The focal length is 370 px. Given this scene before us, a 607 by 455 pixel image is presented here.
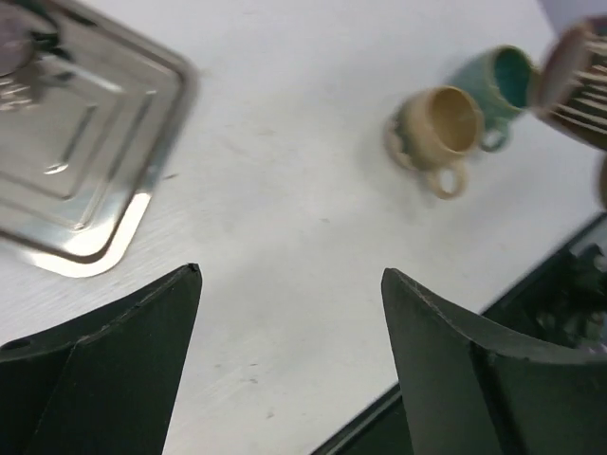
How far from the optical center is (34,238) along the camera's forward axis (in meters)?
0.349

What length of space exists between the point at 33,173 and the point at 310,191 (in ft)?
0.941

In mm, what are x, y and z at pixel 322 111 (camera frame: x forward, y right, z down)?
(473, 27, -153)

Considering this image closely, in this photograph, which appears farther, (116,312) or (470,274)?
(470,274)

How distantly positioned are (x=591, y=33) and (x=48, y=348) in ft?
0.667

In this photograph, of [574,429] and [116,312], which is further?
[116,312]

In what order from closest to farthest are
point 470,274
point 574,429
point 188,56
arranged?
1. point 574,429
2. point 188,56
3. point 470,274

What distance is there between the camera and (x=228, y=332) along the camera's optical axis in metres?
0.400

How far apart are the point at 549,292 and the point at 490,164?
8.42 inches

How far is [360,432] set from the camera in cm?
44.0

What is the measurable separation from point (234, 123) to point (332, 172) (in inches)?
5.19

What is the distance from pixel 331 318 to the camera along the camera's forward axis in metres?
0.443

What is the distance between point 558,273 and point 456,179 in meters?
0.284

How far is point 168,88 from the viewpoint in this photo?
408 millimetres

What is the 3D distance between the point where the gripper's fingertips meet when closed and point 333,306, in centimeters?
30.8

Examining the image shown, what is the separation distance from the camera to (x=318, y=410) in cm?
42.4

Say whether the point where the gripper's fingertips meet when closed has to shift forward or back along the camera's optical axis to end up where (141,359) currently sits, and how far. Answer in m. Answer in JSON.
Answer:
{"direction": "back", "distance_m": 0.051}

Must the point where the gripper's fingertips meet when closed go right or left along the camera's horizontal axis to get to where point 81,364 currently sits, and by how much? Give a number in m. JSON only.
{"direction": "left", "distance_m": 0.038}

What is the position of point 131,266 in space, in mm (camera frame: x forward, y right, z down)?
(375, -172, 35)

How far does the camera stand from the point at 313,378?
427 mm

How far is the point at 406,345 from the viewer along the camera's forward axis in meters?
0.114

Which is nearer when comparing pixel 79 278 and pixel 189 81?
pixel 79 278

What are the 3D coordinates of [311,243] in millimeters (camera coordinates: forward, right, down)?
(446, 12, 13)

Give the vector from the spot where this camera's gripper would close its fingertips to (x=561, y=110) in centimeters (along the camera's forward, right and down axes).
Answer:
(0.8, 11.6, -6.9)

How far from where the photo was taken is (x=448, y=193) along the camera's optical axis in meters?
0.463

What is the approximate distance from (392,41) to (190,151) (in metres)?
0.331

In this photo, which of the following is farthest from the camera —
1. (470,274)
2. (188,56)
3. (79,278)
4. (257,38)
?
(470,274)
